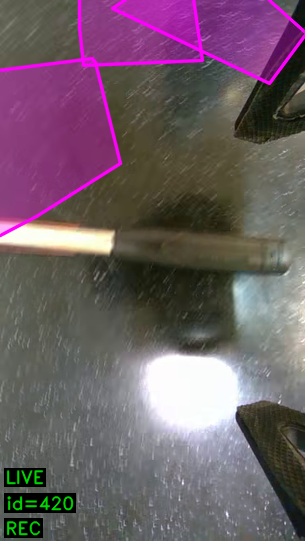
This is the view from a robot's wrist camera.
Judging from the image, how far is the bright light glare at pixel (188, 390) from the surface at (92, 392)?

Around 4.4 centimetres.

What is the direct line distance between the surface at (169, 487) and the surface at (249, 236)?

Around 12.4 centimetres, point to point.

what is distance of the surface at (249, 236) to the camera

Looks like 13.5 centimetres.

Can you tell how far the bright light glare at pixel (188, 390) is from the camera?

Maybe 13.0 centimetres.

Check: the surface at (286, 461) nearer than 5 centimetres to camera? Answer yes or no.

No.

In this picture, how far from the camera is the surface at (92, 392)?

It's about 12.5 centimetres away.

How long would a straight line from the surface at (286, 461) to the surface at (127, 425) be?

It's about 7.7 centimetres.

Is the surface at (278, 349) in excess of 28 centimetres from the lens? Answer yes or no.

No.

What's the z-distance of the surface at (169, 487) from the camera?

The surface at (169, 487) sits about 12.7 centimetres away.

